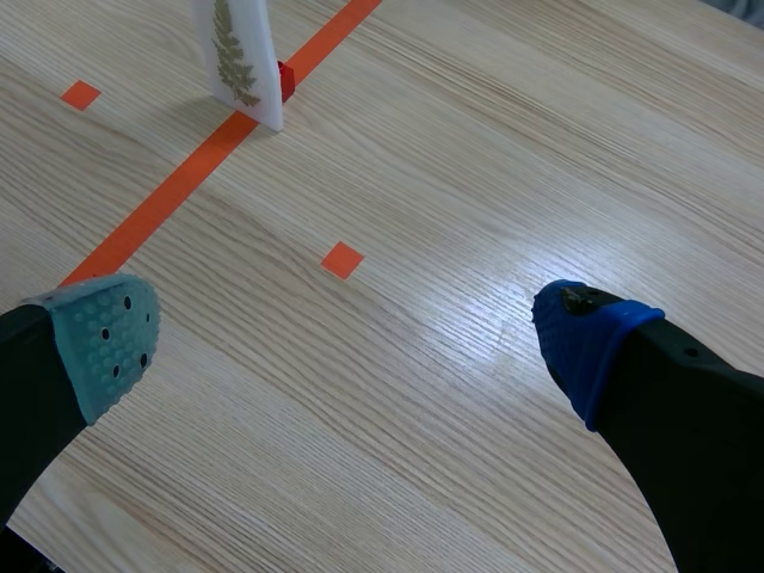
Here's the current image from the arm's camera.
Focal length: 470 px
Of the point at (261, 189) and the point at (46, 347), the point at (261, 189) is lower.
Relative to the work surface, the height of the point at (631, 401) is 0.19 m.
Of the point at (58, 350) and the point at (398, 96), the point at (58, 350) is higher.
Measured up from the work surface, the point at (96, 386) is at 0.17 m.
